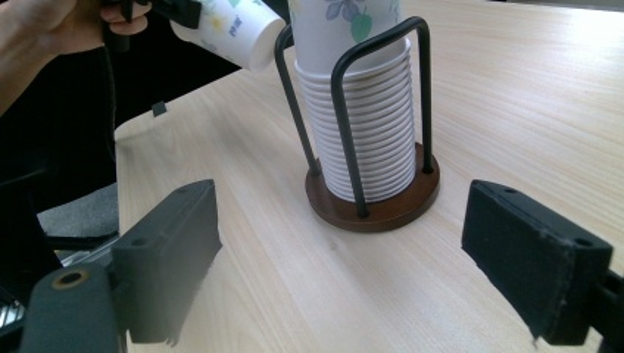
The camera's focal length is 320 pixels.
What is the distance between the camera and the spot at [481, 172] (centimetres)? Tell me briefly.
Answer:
Depth: 24.5 centimeters.
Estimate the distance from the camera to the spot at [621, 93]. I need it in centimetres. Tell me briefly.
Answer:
About 27.5 centimeters from the camera.
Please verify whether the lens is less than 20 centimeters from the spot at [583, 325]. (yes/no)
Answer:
yes
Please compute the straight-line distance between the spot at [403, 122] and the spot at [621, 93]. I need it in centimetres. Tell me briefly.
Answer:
Approximately 22.5 centimeters.
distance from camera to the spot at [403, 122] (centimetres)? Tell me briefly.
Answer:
Looks like 20.3 centimeters.
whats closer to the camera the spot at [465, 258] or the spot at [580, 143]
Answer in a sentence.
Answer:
It looks like the spot at [465, 258] is nearer.
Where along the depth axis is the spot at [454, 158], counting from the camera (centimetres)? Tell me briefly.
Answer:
26.4 centimeters from the camera.
